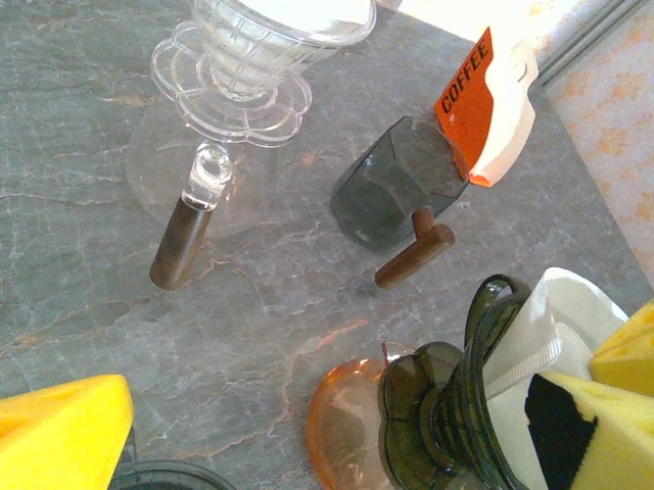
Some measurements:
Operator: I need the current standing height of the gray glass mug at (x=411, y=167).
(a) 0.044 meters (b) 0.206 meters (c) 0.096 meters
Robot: c
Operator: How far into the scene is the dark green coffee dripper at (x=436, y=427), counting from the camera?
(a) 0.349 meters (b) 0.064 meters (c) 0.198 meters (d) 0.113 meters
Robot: c
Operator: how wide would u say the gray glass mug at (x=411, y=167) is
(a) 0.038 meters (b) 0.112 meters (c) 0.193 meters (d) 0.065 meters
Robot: d
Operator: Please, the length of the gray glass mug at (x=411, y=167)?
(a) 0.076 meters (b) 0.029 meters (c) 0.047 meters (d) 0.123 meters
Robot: d
